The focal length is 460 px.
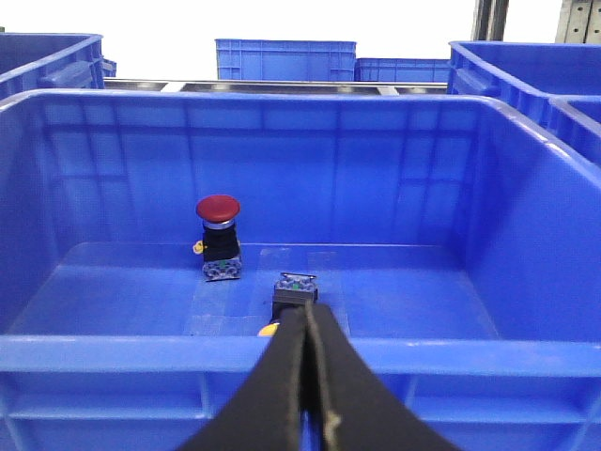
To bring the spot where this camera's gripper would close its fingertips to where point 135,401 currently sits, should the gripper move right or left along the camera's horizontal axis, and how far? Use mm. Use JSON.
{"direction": "left", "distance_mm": 61}

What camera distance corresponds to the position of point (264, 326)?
13.94 inches

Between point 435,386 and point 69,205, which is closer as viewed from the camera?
point 435,386

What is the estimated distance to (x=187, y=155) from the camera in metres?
0.405

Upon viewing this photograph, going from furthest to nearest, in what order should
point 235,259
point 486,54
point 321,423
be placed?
1. point 486,54
2. point 235,259
3. point 321,423

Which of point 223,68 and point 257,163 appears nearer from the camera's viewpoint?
point 257,163

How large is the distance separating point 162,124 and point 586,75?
63.3 cm

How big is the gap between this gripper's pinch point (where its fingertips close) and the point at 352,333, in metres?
0.245

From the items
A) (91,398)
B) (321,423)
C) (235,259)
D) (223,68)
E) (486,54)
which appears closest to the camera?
(321,423)

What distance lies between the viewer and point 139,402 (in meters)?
0.165

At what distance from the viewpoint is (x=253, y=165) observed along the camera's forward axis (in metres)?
0.411

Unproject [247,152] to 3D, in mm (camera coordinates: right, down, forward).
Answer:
(-50, -56, 405)

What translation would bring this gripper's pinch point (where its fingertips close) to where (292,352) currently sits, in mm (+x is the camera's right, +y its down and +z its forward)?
(-3, -5, -28)

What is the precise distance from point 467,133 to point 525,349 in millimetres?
284

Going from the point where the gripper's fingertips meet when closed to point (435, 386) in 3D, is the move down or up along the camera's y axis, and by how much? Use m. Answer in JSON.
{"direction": "down", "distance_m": 0.031}

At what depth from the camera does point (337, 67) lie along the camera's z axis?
1040mm

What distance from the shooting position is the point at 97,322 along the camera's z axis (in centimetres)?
35.8

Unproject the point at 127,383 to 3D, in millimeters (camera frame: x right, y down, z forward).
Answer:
(-62, 59, 162)

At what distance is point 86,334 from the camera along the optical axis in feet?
1.141

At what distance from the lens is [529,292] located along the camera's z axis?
0.322m

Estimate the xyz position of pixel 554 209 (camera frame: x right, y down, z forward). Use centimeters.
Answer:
(16.1, -0.4, 29.9)

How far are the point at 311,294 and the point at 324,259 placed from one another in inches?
3.34

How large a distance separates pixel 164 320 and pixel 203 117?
169 millimetres

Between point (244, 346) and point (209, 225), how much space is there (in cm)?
23.8

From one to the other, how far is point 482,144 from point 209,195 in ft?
0.791

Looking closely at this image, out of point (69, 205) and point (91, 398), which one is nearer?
point (91, 398)

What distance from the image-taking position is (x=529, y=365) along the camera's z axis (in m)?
0.155
